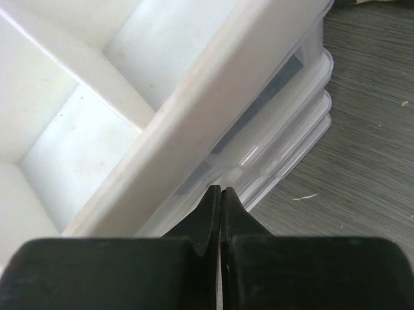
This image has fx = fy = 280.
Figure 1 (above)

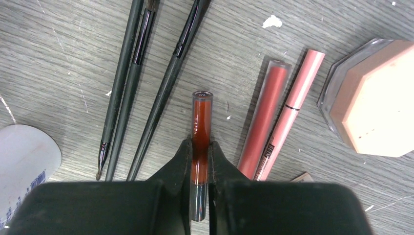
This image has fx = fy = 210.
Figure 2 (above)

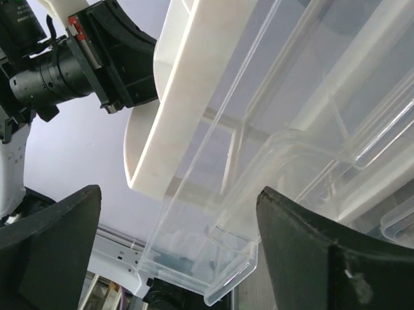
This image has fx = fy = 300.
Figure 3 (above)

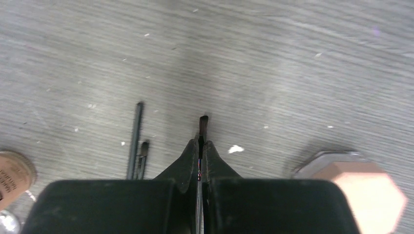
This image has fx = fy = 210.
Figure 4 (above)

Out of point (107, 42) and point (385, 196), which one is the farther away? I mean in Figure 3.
Point (107, 42)
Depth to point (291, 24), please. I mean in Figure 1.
~7.7 cm
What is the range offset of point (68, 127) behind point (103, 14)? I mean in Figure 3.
~47.7 cm
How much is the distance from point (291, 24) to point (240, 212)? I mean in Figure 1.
~6.5 cm
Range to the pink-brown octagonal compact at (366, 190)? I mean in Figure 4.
~13.0 cm
